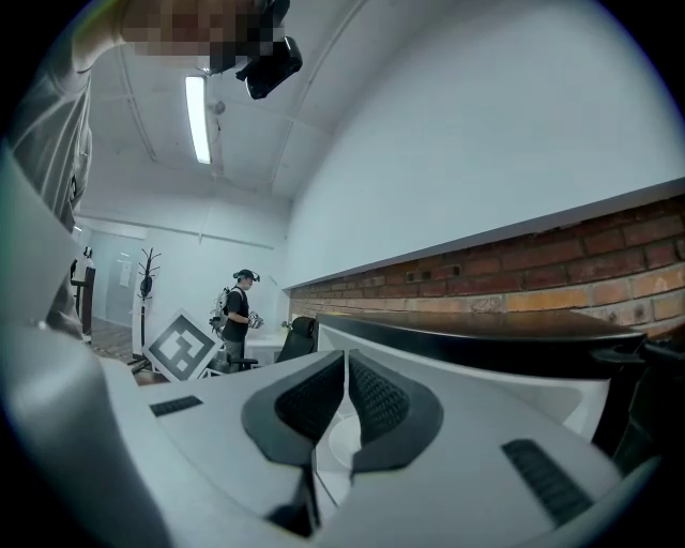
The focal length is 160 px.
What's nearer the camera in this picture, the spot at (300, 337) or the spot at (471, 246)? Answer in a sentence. Between the spot at (300, 337) and the spot at (471, 246), the one more in the foreground is the spot at (471, 246).
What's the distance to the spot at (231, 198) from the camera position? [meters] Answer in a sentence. The scene depth at the spot at (231, 198) is 2.40 m.
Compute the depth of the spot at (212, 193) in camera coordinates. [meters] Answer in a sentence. As far as I can tell, the spot at (212, 193) is 2.22 m from the camera.
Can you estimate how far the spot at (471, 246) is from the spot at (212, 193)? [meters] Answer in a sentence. Going straight from the spot at (212, 193) to the spot at (471, 246) covers 3.55 m.
